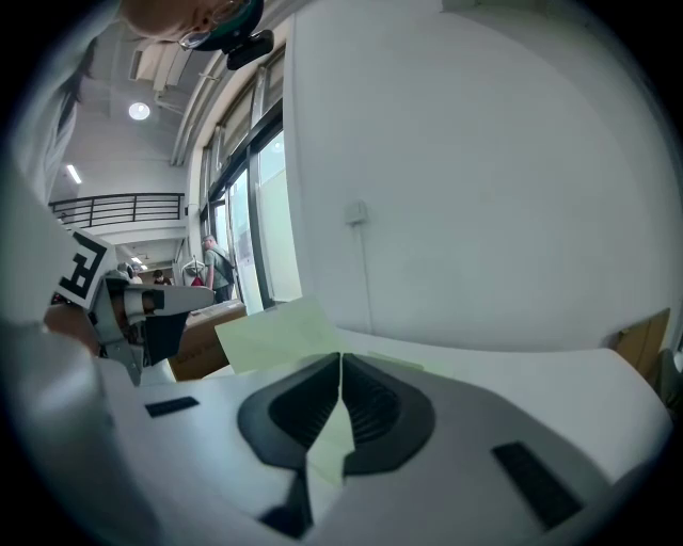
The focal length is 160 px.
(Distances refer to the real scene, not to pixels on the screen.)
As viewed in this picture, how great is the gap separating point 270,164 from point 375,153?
54.30 inches

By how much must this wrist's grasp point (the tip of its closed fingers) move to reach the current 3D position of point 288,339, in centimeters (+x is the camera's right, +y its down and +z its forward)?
(-14.9, 12.3, 29.1)

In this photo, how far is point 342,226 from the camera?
2.190ft

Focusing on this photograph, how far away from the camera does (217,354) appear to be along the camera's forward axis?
0.681m

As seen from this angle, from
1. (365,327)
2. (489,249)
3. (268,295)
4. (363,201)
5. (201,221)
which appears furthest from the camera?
(201,221)

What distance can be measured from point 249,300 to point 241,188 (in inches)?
57.64

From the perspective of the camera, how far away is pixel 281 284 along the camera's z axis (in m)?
1.494

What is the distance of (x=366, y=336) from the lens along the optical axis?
0.625 meters

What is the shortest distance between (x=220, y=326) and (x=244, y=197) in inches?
75.80

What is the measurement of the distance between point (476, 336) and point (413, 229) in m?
0.426

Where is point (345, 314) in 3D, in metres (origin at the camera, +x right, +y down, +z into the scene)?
(-0.007, 0.185, 0.730)

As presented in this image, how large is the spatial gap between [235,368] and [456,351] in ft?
1.931

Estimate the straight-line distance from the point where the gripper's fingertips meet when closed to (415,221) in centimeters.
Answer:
51.9

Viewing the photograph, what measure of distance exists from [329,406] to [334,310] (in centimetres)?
68.4

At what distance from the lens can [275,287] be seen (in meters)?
1.561

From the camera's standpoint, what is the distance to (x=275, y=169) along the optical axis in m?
1.317

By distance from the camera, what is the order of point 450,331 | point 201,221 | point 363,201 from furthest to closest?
1. point 201,221
2. point 363,201
3. point 450,331

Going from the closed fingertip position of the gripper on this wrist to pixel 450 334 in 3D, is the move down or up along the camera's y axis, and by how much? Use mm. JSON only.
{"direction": "down", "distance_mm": 158}

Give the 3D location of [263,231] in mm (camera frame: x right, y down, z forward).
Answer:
(-880, -446, 1540)

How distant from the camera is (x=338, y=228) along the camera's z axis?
67.7 centimetres

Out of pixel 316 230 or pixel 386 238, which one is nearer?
pixel 386 238

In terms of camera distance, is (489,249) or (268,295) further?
(268,295)

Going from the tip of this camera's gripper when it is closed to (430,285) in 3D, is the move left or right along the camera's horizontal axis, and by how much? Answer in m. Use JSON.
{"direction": "right", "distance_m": 0.292}

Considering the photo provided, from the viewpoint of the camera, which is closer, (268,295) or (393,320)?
(393,320)

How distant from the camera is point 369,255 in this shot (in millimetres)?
619

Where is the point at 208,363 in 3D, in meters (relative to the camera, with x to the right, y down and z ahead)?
(-0.742, 0.478, 0.634)

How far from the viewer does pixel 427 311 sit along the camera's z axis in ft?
1.722
